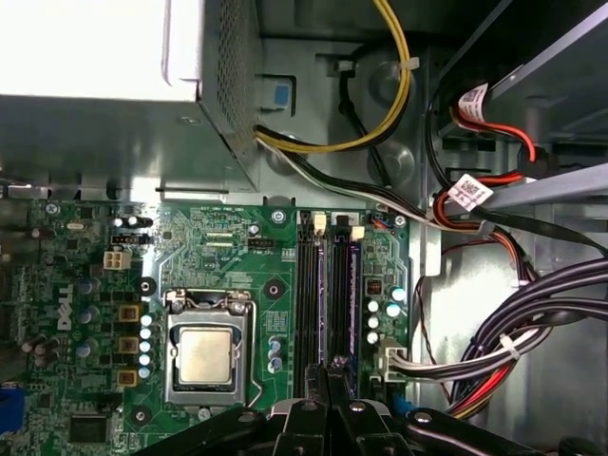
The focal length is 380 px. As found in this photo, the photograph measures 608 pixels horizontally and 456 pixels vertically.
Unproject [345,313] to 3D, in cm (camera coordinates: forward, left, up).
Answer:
(21.5, -2.4, -4.6)

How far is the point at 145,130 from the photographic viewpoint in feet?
0.346

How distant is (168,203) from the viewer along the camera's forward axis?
8.74 inches

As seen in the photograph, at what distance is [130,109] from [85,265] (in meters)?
0.164

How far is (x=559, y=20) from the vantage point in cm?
12.9

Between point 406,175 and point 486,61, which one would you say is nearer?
point 486,61

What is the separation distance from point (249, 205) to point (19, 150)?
0.376 feet

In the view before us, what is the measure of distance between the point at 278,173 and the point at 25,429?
0.210 m

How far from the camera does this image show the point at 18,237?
0.213 m

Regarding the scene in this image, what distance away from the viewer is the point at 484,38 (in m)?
0.179

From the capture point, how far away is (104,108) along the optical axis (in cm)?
8.9

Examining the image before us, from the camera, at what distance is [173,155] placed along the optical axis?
5.37 inches

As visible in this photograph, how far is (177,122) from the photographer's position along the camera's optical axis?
0.316 ft

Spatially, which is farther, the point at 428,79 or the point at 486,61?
the point at 428,79

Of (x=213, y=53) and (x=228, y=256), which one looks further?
(x=228, y=256)

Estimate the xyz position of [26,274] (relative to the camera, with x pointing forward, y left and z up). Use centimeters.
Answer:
(21.8, 16.2, -2.4)

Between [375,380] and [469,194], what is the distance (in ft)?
0.394

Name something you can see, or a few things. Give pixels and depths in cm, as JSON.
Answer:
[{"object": "green motherboard", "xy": [238, 247], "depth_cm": 22.3}, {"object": "processor socket", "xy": [206, 356], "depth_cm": 21.4}]
